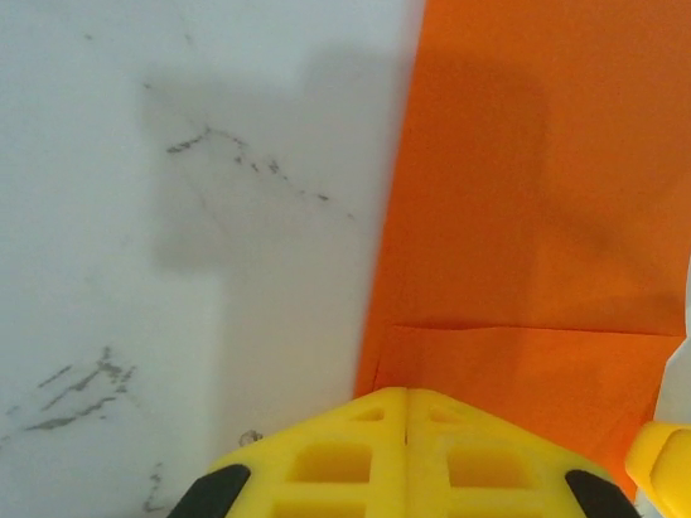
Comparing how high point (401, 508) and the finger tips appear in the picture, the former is lower.
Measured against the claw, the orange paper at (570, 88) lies right.
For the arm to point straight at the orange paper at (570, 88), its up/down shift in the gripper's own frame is 5.4 centimeters up.
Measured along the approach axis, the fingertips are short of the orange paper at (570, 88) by 3.9 centimeters.
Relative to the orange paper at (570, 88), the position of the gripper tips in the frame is lower.
